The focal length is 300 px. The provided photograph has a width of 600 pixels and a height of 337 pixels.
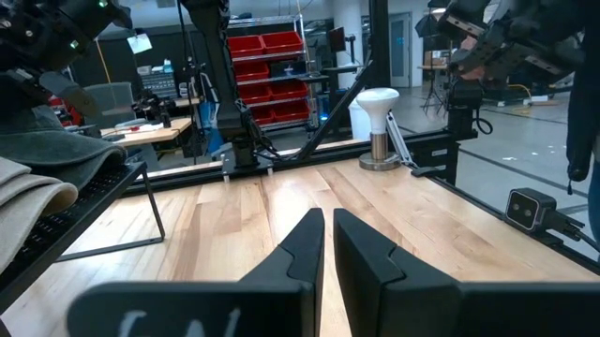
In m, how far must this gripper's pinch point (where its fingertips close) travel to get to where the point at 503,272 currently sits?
0.33

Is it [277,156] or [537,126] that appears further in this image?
[537,126]

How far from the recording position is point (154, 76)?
3179mm

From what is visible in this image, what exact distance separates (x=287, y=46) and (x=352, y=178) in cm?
340.1

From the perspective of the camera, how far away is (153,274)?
417 mm

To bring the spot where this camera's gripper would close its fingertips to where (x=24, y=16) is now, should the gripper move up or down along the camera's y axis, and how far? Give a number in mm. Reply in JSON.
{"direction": "up", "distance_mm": 174}

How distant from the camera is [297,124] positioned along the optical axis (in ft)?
13.48

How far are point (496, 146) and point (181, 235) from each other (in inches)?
146.85

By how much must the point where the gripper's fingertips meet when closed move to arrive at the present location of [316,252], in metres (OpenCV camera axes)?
(-0.007, 0.000, -0.037)

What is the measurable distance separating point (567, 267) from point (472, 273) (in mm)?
105

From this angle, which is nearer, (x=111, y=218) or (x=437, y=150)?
(x=111, y=218)

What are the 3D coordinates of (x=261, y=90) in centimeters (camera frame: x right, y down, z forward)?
(-52.6, -103.2, 384.2)

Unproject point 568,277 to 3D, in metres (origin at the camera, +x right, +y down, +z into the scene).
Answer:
(0.286, 0.114, 0.324)

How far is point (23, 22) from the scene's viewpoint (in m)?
0.30

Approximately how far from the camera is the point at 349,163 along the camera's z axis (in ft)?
2.51

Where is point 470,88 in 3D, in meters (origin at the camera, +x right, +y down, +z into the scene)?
(0.451, -0.225, 0.812)

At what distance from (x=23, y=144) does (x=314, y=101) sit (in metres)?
3.81

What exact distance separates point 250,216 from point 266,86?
3510 millimetres

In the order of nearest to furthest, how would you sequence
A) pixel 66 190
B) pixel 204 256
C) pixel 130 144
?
pixel 66 190 < pixel 204 256 < pixel 130 144

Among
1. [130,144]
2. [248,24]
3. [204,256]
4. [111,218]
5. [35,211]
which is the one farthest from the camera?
[248,24]

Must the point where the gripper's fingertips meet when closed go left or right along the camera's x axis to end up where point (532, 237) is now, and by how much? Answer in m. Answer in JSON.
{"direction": "right", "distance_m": 0.292}

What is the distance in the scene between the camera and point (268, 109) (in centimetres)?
396.8

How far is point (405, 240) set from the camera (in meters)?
0.43

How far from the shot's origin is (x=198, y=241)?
49.2cm

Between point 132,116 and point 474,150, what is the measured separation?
3.52m

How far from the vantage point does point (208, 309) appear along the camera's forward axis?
3.4 cm

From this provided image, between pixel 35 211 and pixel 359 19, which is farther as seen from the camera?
pixel 359 19
